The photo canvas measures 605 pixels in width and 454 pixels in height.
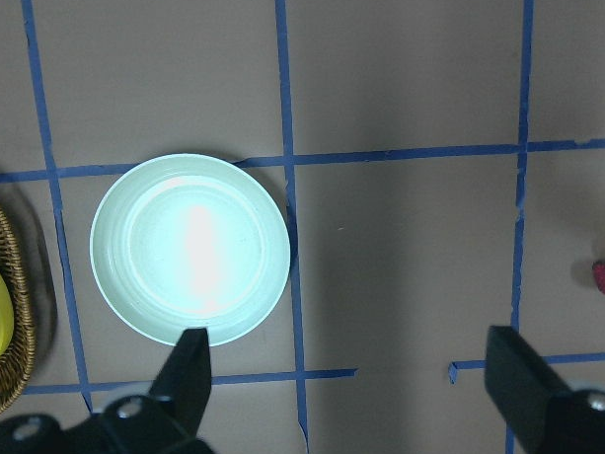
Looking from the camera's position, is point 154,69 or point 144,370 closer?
point 154,69

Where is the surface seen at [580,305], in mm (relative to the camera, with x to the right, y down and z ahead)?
(308, 87, 502)

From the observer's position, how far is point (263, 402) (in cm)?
52.1

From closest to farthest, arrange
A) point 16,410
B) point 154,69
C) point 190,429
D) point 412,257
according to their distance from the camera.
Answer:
1. point 190,429
2. point 154,69
3. point 412,257
4. point 16,410

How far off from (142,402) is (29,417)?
22mm

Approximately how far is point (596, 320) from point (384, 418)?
0.860ft

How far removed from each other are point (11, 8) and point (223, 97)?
21.2cm

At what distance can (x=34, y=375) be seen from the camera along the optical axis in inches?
20.16

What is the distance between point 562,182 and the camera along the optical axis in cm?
47.4

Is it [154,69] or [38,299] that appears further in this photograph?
[38,299]

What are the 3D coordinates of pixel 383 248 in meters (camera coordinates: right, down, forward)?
(0.085, 0.022, 0.486)

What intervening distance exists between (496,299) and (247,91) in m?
0.343

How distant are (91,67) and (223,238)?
208 mm

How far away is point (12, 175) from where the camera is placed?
0.469m

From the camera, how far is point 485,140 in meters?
0.465

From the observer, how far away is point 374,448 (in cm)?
53.3

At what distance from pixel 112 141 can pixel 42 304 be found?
7.53 inches

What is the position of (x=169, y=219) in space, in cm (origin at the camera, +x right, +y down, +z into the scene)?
(-13.5, -0.8, 47.2)

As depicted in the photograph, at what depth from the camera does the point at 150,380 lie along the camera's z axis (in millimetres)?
515

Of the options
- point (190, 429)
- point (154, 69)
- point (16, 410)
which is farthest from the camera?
point (16, 410)

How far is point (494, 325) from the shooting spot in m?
0.505

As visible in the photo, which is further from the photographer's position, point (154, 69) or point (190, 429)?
point (154, 69)

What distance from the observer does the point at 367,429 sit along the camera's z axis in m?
0.528
